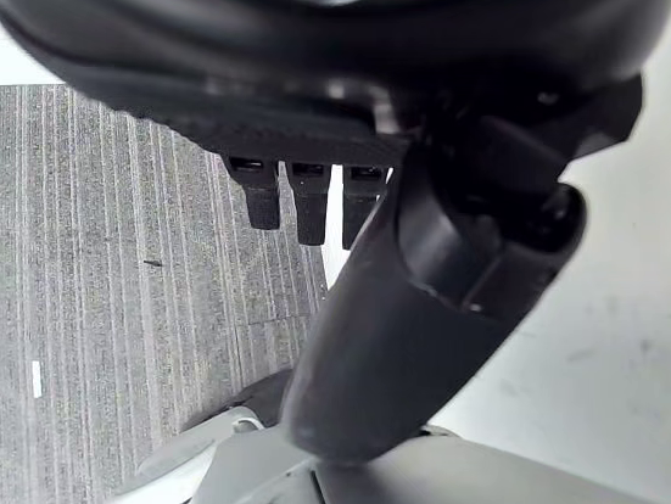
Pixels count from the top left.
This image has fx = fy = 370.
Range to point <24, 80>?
684 mm.
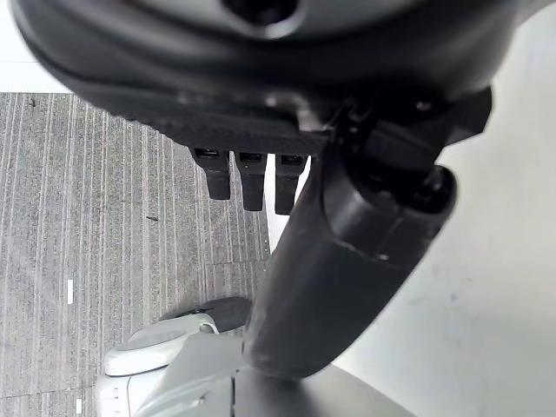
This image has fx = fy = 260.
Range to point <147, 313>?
623 mm.
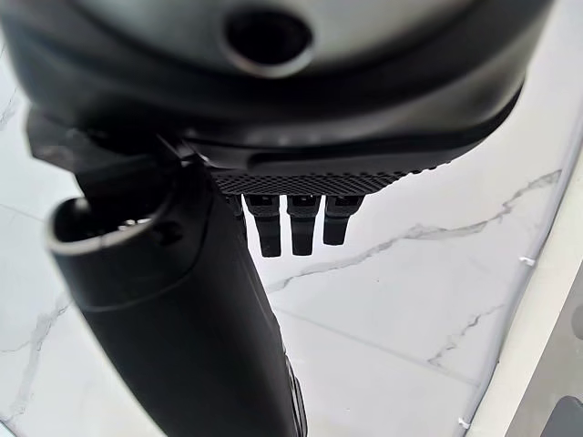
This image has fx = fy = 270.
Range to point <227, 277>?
60 mm.
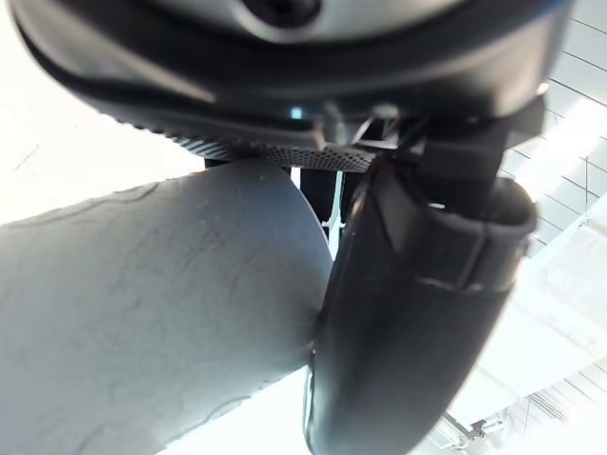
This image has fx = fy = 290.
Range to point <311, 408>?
83 mm.
